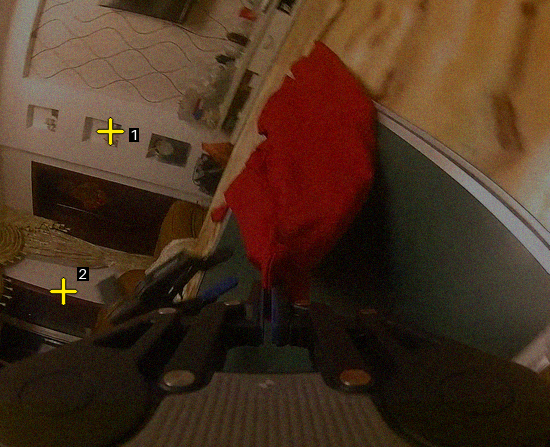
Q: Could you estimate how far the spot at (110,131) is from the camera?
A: 2.21m
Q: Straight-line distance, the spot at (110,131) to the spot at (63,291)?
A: 1.65m
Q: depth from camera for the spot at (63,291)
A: 2.37m
